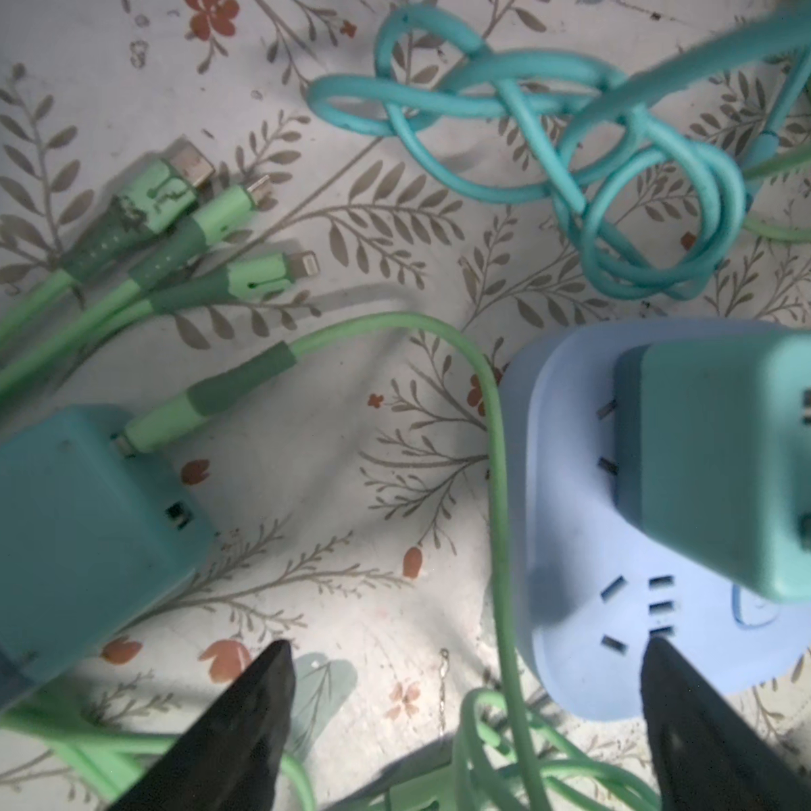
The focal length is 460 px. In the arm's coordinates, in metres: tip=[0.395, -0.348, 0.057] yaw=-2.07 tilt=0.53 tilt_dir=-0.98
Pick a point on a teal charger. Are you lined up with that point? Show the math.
Teal charger: pixel (756, 420)
Spot straight below the gripper: (424, 592)
Error right in the image ≈ 0.036 m
Error up in the image ≈ 0.048 m
Image right, in the arm's axes = (cos(yaw), sin(yaw)) = (cos(-2.07), sin(-2.07)) = (-0.479, -0.878)
Image up, in the arm's axes = (-sin(yaw), cos(yaw)) = (0.878, -0.479)
Move = error right × image right + error up × image up = 0.036 × (-0.479, -0.878) + 0.048 × (0.878, -0.479) = (0.025, -0.055) m
Goal = tip + move = (0.395, -0.348) + (0.025, -0.055) = (0.420, -0.403) m
Distance to move = √(0.025² + (-0.055)²) = 0.060 m
Lined up (within 0.02 m)? 0.060 ≥ 0.02, so no
